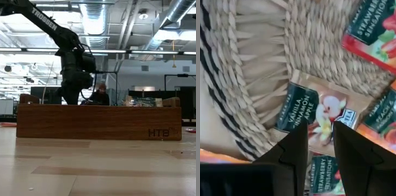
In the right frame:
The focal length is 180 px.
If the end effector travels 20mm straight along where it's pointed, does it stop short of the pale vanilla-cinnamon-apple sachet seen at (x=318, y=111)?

Yes

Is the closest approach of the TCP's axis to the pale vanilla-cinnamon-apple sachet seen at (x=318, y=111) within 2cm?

Yes

